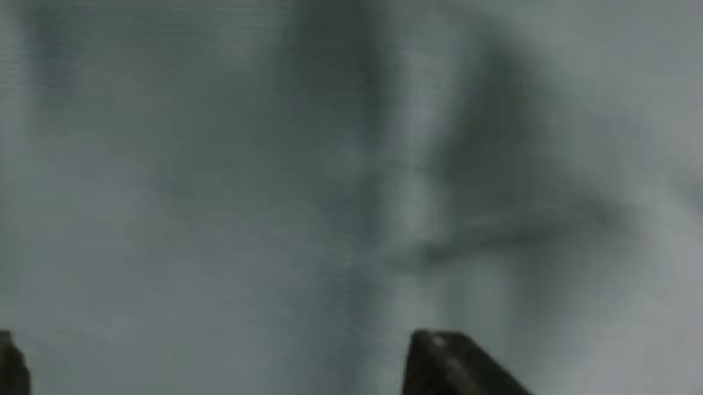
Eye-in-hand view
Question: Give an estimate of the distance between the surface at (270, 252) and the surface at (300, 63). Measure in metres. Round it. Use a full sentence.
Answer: From the surface at (270, 252) to the surface at (300, 63) it is 0.03 metres.

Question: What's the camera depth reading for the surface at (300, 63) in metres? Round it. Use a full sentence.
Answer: The estimated depth of the surface at (300, 63) from the camera is 0.15 metres.

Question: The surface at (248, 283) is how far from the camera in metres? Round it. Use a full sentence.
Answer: The depth of the surface at (248, 283) is 0.16 metres.

